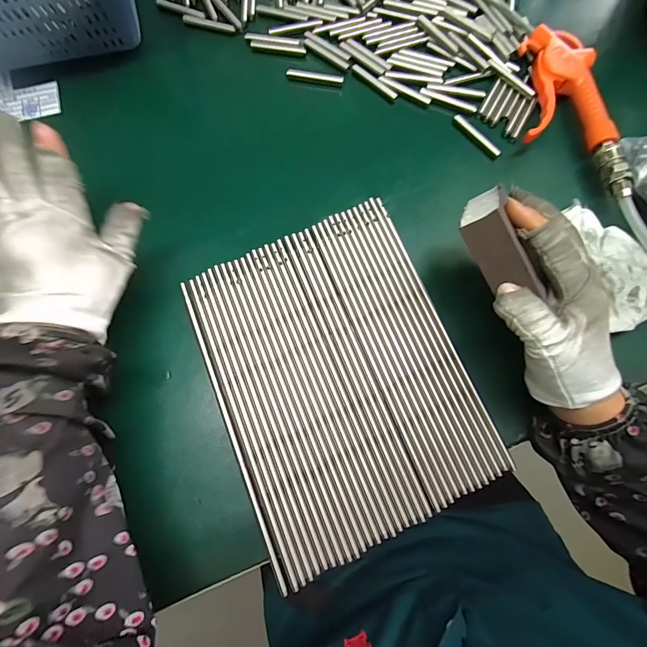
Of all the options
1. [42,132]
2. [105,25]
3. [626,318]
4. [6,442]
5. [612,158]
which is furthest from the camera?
[105,25]

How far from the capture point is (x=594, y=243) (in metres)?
0.306

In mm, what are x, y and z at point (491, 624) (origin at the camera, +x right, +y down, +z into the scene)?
(97, 173, 205)

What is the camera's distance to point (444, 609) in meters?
0.225

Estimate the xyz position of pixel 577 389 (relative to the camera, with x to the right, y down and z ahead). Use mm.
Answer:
(158, 41, 219)

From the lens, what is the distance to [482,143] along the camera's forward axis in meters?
0.340

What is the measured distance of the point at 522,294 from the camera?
0.210 meters

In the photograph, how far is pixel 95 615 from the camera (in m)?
0.195

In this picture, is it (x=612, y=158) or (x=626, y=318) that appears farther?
(x=612, y=158)

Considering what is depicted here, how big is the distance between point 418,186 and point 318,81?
0.156 m

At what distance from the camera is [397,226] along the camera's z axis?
1.050 ft

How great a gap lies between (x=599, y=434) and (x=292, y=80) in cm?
41.5

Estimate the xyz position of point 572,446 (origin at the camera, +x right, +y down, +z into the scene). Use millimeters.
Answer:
(175, 86, 247)

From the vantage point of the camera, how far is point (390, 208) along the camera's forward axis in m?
0.325

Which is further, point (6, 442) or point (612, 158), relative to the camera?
point (612, 158)

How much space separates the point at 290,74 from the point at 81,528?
0.419m

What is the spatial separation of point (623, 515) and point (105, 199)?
0.487 m

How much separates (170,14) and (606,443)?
0.568m

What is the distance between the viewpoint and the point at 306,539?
0.262 meters

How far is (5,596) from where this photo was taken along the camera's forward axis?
167mm

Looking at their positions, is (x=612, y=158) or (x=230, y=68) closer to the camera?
(x=612, y=158)

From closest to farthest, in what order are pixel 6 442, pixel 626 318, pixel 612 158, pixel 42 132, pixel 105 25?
1. pixel 6 442
2. pixel 42 132
3. pixel 626 318
4. pixel 612 158
5. pixel 105 25

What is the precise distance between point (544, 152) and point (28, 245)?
0.434 meters
